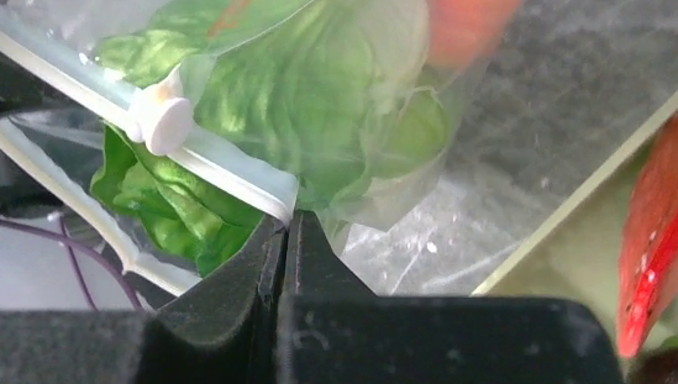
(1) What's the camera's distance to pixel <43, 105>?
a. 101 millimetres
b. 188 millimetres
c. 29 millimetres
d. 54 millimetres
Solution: b
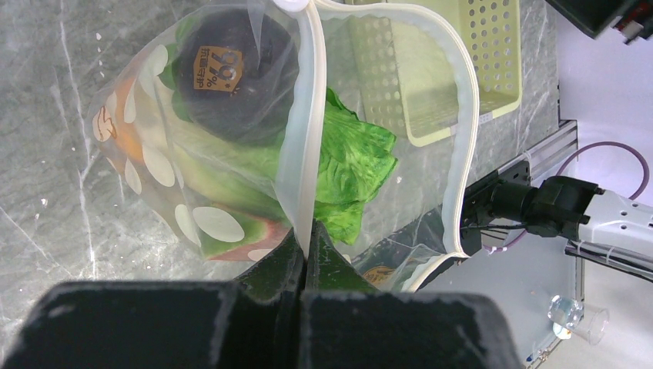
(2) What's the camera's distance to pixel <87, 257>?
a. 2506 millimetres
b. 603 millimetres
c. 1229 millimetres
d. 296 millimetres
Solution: d
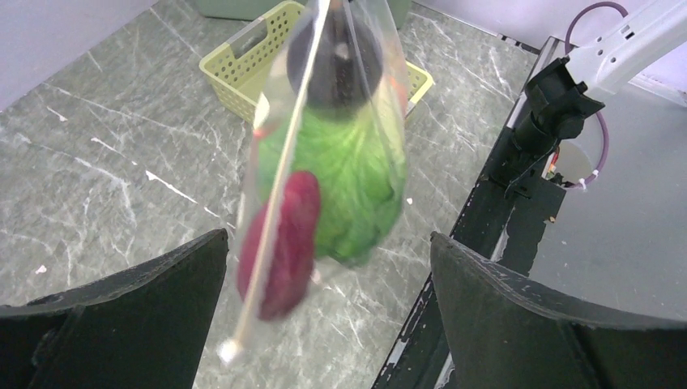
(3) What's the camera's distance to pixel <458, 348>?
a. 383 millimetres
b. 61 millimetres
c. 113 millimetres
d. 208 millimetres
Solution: c
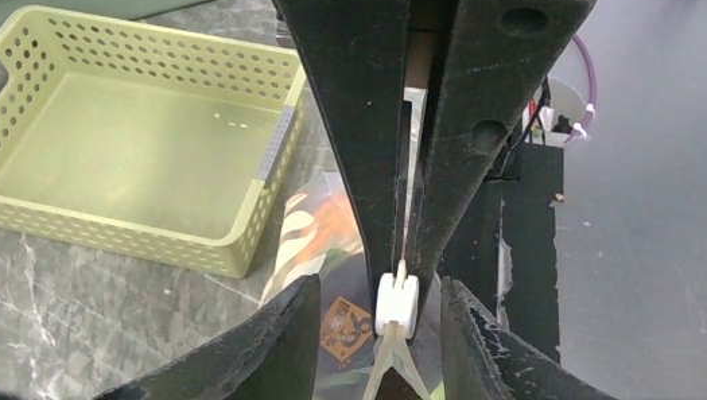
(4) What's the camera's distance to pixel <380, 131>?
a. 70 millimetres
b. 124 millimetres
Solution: b
